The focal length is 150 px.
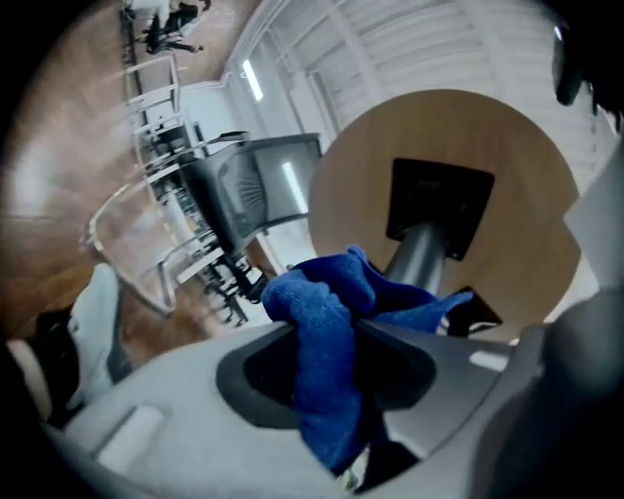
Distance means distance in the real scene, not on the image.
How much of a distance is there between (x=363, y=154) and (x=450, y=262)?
37.2 cm

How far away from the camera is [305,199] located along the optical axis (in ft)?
2.420

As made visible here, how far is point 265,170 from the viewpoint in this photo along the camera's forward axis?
57.1 centimetres

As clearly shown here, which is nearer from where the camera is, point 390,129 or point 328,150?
point 390,129

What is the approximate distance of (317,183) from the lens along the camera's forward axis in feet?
1.586

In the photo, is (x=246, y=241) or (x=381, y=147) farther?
(x=246, y=241)

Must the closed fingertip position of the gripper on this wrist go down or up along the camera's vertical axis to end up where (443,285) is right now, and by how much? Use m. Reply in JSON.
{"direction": "down", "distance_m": 0.056}

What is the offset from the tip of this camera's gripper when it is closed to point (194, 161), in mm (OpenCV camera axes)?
(-408, -339, 240)

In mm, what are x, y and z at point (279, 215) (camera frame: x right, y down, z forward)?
(-205, -177, 752)

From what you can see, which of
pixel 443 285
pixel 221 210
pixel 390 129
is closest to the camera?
pixel 390 129

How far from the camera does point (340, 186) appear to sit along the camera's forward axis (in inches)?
16.93

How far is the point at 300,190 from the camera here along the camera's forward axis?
0.695 meters

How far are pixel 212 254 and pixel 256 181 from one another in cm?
68.8

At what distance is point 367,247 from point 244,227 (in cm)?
53.7

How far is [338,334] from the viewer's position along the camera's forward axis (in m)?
0.081

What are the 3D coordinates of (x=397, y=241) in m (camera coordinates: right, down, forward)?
(0.232, -0.024, 0.400)

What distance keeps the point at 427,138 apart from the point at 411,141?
0.034 metres

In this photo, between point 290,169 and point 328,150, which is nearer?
point 328,150

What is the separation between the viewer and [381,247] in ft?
1.457

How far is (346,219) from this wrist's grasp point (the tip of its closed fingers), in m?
0.413

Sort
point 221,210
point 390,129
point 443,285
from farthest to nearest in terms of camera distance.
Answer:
point 221,210
point 443,285
point 390,129

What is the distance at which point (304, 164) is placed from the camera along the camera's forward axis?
61.4 centimetres

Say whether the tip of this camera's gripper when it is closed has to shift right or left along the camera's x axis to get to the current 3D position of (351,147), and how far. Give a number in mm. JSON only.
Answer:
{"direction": "right", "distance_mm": 80}

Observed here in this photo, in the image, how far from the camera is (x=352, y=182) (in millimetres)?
397

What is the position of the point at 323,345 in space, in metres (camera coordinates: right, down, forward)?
(0.003, 0.057, 0.078)

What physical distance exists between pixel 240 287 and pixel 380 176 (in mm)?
1779
